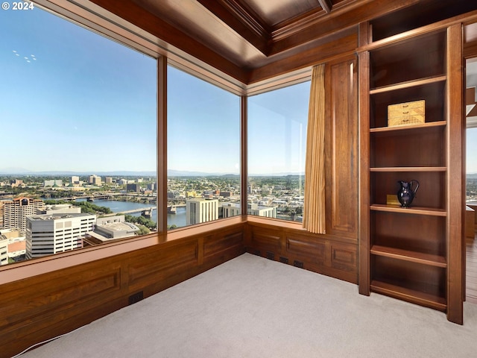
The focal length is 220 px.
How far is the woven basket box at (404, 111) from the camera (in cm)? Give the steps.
Edges: (387, 115), (425, 112)
Actual size: about 36.6 cm
Size in the image = sqrt((425 - 387)^2 + (115 - 112)^2) = 38 px
Depth = focal length * actual size / size in the image = 220 * 36.6 / 38 = 211.9 cm
